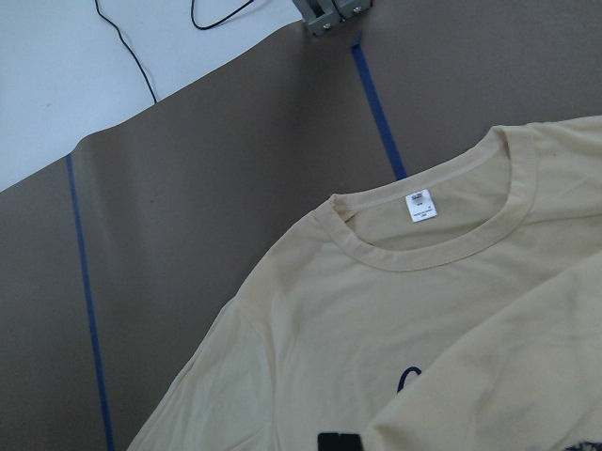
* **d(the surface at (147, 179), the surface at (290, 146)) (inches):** 7.3
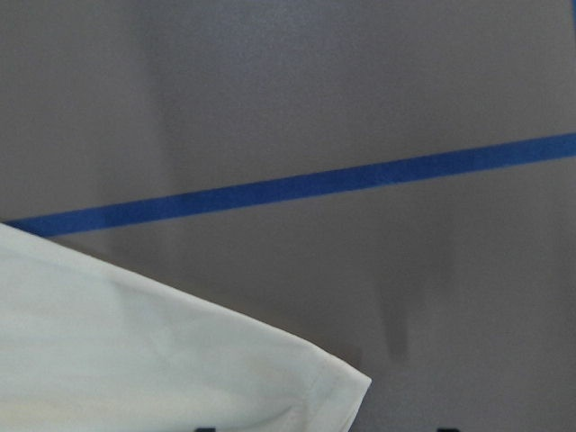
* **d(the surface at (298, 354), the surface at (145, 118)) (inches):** 4.8
